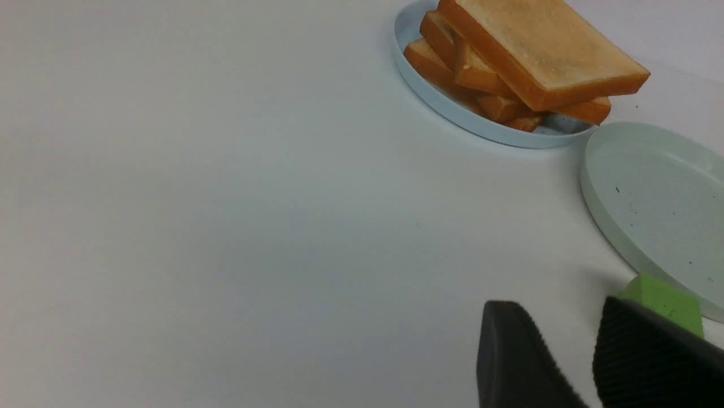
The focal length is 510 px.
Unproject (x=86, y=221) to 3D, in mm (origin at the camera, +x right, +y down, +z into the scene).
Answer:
(-128, 5, 237)

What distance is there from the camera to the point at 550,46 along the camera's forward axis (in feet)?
1.165

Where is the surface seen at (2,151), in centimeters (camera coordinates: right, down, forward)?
(-17.5, -2.9, 24.8)

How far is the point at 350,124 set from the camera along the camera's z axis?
13.46 inches

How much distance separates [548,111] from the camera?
15.14 inches

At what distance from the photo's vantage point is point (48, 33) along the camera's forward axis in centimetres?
31.4

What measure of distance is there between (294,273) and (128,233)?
0.079m

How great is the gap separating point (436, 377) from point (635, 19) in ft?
1.585

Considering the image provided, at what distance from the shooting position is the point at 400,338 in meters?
0.245

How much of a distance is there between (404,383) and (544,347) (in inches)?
5.71

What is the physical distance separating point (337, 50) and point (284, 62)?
0.165 feet

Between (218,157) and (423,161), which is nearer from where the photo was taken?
(218,157)

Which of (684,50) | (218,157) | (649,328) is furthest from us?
(684,50)

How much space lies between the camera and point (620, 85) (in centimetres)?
36.6

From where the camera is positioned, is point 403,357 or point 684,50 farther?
point 684,50

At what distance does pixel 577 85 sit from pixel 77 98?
304 mm

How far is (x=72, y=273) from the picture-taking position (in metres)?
0.218

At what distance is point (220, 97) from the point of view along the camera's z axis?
0.321 m

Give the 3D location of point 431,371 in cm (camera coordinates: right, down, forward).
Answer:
(3.1, 7.5, 23.9)

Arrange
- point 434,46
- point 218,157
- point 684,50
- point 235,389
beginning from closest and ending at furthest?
1. point 235,389
2. point 218,157
3. point 434,46
4. point 684,50

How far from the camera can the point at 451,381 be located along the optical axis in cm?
23.8

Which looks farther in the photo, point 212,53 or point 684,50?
point 684,50

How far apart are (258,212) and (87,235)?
79mm
